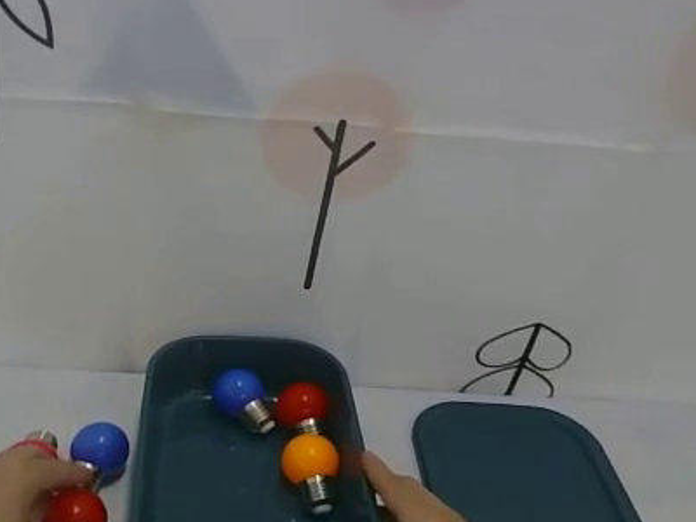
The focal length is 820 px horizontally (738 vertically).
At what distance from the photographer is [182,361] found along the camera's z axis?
0.668m

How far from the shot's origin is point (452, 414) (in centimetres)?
75.1

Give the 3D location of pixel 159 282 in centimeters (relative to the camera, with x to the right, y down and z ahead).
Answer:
(-16.1, 2.0, 68.9)

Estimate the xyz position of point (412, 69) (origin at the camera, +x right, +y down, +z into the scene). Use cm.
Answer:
(4.7, -15.5, 58.7)

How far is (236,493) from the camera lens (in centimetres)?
63.7

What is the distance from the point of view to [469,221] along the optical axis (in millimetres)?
678

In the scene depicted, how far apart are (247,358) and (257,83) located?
0.262 meters

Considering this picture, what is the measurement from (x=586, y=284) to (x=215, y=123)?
353mm

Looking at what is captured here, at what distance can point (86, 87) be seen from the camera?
1.866 feet

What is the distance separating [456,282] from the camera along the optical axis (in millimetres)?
714

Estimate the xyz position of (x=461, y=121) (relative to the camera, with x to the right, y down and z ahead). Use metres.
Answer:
(0.086, -0.118, 0.619)

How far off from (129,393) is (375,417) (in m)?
0.223

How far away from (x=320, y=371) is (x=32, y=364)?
265 mm

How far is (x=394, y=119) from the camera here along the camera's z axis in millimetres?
612

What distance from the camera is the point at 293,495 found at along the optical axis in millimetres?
643

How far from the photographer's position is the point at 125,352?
733mm
